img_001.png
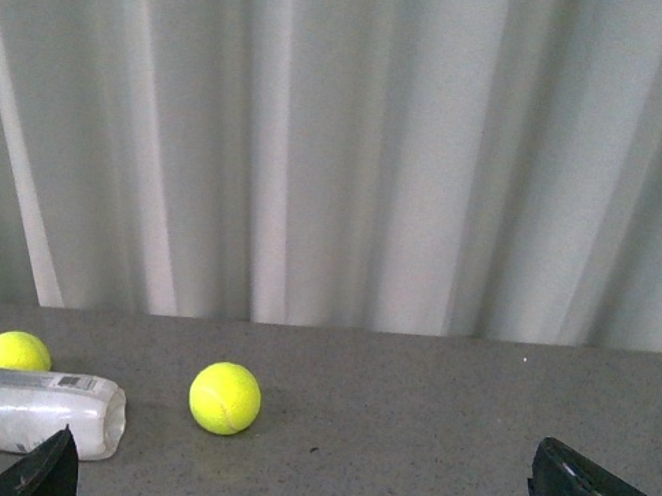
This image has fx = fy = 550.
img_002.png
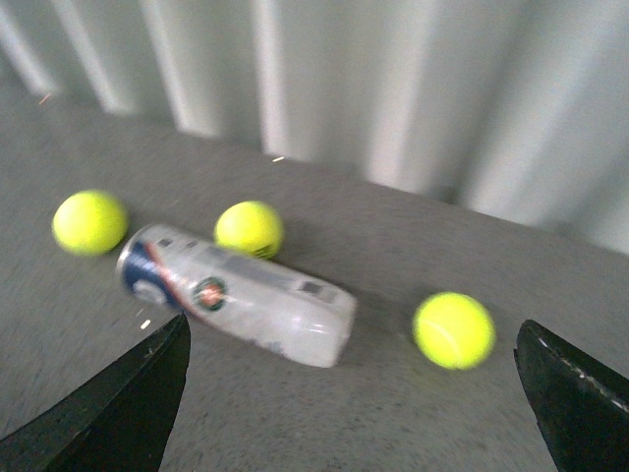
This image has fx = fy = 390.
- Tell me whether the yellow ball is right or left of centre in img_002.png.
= right
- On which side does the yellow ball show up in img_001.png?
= left
